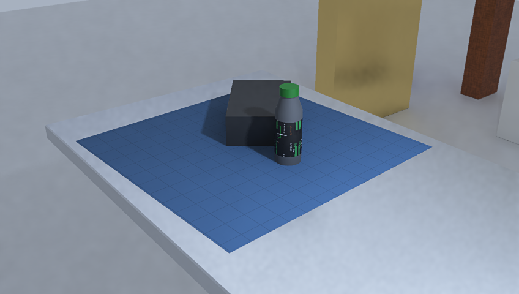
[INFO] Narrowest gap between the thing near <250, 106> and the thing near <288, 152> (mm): 25 millimeters
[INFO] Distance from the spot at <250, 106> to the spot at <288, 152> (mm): 133 millimeters
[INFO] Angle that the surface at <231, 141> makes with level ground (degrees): 90 degrees
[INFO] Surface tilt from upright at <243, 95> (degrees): 90 degrees
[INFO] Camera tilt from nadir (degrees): 64 degrees
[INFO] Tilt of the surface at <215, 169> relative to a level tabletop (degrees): 0 degrees
